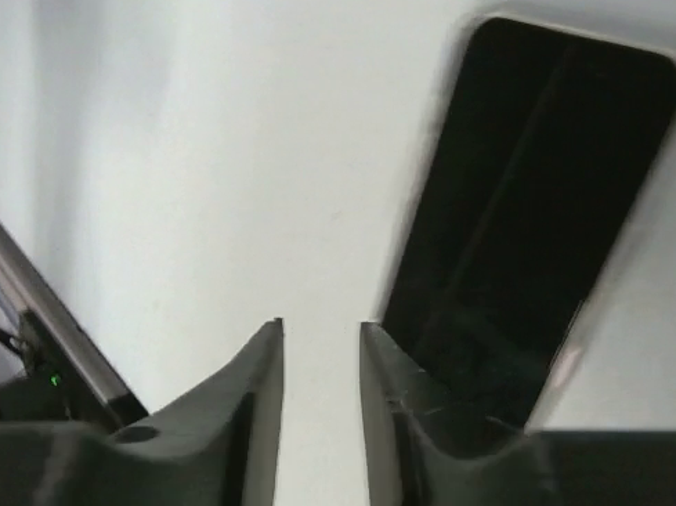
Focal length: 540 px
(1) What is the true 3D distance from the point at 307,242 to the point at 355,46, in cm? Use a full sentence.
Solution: A straight line from the point at 307,242 to the point at 355,46 would be 9 cm long.
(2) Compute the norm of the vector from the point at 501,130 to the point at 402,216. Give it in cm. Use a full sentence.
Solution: The straight-line distance between the point at 501,130 and the point at 402,216 is 6 cm.
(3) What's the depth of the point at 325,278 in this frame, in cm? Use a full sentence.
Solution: From the viewpoint of this photo, the point at 325,278 is 25 cm away.
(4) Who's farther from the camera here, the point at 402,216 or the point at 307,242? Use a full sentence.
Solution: Measured from the camera, the farther of the point at 402,216 and the point at 307,242 is the point at 307,242.
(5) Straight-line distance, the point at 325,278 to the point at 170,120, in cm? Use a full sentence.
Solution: The point at 325,278 and the point at 170,120 are 14 cm apart.
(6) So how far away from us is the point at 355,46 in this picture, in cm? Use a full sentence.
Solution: From where the picture was taken, the point at 355,46 is about 22 cm away.
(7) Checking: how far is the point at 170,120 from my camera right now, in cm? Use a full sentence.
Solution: The range from the camera to the point at 170,120 is 32 cm.
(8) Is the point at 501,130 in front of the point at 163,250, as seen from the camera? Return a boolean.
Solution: true
